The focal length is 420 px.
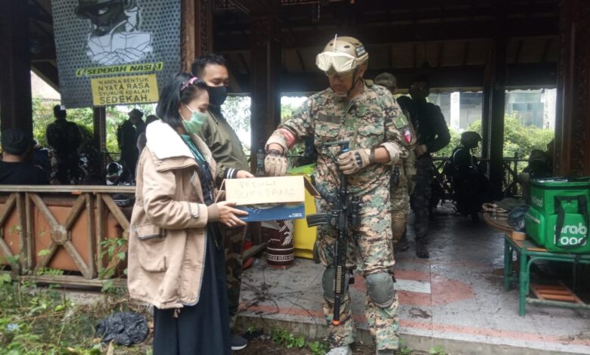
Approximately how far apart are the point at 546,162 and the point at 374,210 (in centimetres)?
470

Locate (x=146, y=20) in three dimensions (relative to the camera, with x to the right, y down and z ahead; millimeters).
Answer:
(-1197, -1264, 3357)

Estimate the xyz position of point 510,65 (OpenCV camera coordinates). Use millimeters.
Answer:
(4130, -2148, 7977)

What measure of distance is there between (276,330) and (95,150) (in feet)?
25.7

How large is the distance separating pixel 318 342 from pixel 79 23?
3248 millimetres

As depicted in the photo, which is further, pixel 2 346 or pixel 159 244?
pixel 2 346

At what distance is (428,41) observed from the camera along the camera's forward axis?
6.61m

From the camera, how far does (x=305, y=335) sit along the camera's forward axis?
3.09 meters

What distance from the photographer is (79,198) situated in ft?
11.9

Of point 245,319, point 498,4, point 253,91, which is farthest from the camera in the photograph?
point 498,4

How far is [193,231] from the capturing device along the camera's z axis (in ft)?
6.68

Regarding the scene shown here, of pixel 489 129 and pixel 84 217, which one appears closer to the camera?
pixel 84 217

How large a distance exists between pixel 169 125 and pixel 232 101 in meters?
19.5

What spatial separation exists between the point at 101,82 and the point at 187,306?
2278mm

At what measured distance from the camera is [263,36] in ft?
16.7

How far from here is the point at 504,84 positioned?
7039 mm

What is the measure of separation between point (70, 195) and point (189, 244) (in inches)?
92.7

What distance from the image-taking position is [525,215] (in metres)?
3.51

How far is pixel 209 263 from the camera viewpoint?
214cm

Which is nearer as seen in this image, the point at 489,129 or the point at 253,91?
the point at 253,91

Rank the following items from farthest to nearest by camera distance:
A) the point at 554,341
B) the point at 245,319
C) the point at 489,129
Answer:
1. the point at 489,129
2. the point at 245,319
3. the point at 554,341

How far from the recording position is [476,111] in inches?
998

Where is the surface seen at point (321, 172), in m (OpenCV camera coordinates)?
(0.18, -0.03, 2.89)
